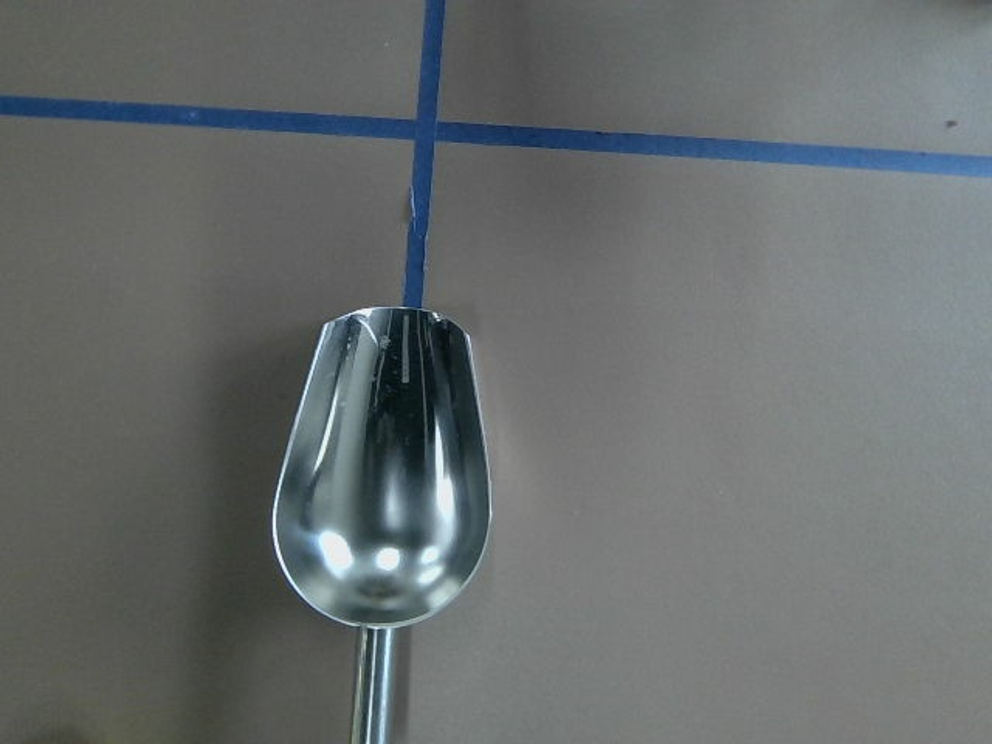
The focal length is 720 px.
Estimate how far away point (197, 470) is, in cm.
36.5
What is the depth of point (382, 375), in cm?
34.3
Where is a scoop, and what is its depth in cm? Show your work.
Pixel: (380, 515)
Edges: (276, 498), (482, 550)
Size in the image = sqrt((482 - 276)**2 + (550 - 498)**2) = 212 px
Real size ~ 9.7 cm
Distance from the camera = focal length * real size / size in the image = 720 * 9.7 / 212 = 32.9 cm
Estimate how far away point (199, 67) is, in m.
0.365
